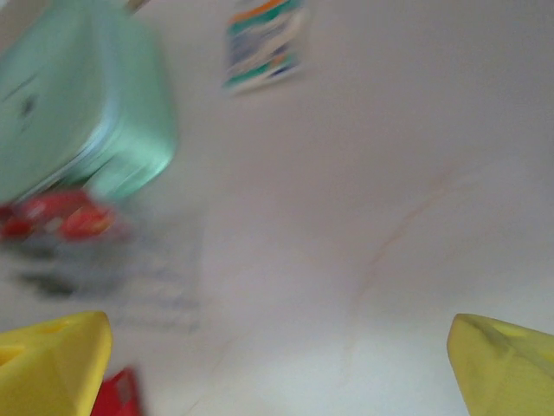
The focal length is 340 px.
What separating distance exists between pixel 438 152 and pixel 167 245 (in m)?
0.257

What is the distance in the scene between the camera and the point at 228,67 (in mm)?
349

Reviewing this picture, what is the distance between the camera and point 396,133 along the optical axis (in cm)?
26.0

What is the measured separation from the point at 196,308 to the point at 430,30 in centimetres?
30.5

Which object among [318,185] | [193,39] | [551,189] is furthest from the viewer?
[193,39]

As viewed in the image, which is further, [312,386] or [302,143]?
[302,143]

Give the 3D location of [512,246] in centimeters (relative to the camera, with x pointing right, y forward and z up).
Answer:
(14.8, 21.1, -2.4)

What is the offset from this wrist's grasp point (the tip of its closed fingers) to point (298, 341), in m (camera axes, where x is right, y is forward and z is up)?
(0.016, 0.167, -0.068)

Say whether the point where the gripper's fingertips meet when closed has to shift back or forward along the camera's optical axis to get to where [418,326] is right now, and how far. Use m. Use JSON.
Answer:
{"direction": "forward", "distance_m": 0.132}

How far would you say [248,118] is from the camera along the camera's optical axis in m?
0.327

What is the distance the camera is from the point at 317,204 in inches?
10.89

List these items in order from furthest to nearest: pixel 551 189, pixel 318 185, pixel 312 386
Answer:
pixel 318 185
pixel 312 386
pixel 551 189

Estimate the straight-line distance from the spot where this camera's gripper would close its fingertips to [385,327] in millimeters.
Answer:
167

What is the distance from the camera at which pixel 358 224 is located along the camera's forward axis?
0.258 m

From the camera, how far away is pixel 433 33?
26.3 cm

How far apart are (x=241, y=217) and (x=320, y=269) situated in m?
0.087

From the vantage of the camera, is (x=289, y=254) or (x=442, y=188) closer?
(x=442, y=188)

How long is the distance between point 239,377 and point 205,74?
0.299 metres

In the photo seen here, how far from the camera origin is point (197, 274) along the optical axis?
12.45 inches

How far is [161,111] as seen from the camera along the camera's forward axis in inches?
14.04

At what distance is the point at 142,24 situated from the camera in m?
0.395

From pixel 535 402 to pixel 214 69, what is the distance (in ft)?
1.208

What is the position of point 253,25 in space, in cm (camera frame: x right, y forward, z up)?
(-2.3, 34.6, 18.6)

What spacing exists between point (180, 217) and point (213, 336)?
0.392ft

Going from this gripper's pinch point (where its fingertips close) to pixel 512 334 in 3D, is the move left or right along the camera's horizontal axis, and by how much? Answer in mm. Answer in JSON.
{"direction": "right", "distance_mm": 54}

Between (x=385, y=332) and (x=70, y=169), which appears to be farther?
(x=70, y=169)

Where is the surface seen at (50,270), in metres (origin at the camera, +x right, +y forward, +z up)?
(-0.211, 0.316, -0.059)
